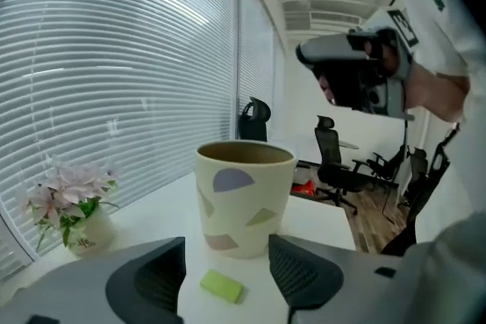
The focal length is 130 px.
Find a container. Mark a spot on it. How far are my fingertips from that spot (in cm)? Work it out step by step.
Where the fingertips would meet: at (240, 237), depth ≈ 11.0 cm
Container: at (244, 208), depth ≈ 17.8 cm
Ahead = object depth − fingertip depth = 17.8 − 11.0 = 6.8 cm
Right of the fingertips ≈ 0.9 cm
Down from the fingertips ≈ -1.0 cm
Total distance = √(ahead² + right² + down²) = √(6.8² + 0.9² + (-1.0)²) = 6.9 cm
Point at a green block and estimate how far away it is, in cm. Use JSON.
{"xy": [220, 285], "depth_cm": 16.8}
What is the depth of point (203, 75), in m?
0.520
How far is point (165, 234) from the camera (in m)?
0.270
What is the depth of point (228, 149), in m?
0.297
